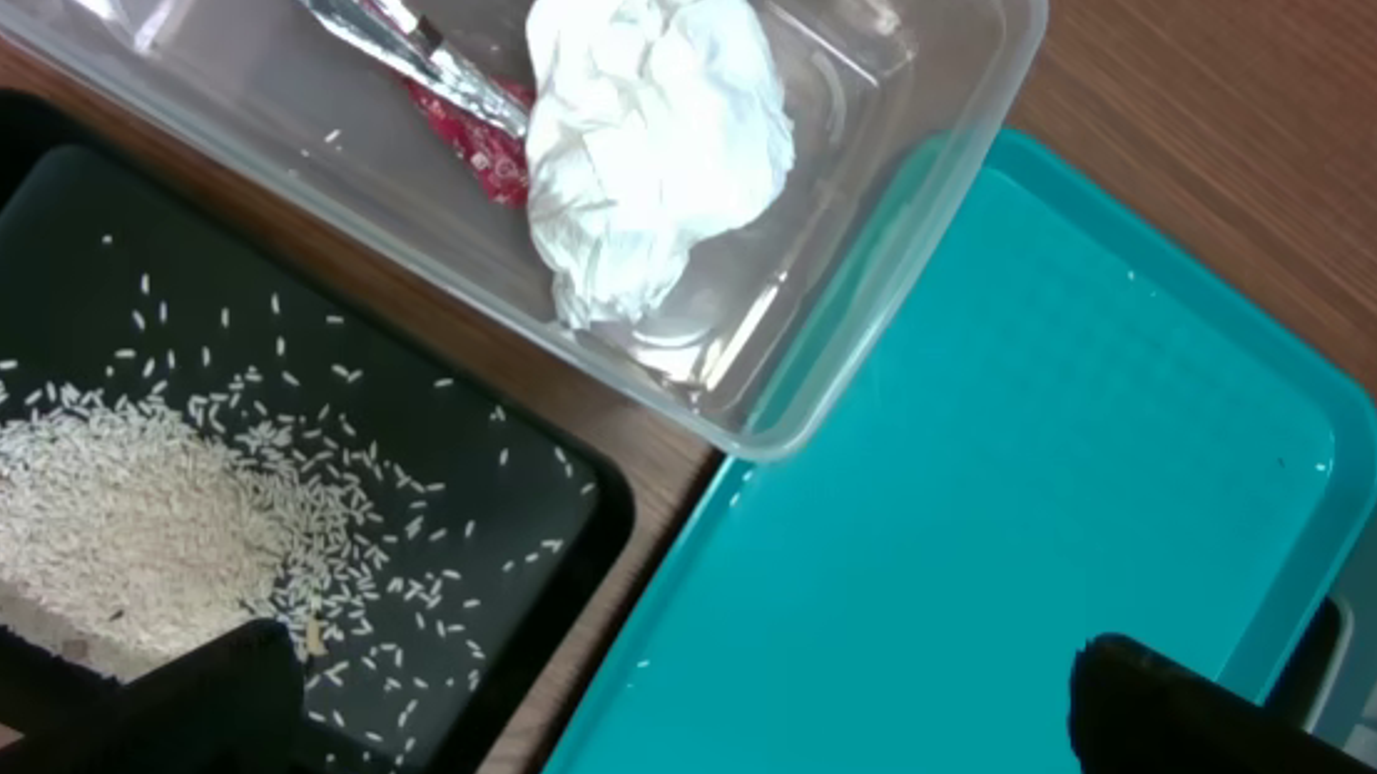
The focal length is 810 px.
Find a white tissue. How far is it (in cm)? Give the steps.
Pixel: (663, 128)
Opposite edges: (529, 129), (790, 129)
Apparent size = 790 - 529 = 261 px
Real size ≈ 10.1 cm
Distance from the camera = focal length × real size / apparent size = 810 × 10.1 / 261 = 31.3 cm
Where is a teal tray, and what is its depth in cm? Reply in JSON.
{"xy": [1089, 469], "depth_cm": 39.0}
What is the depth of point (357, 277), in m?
0.32
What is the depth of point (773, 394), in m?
0.34
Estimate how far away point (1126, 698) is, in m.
0.08
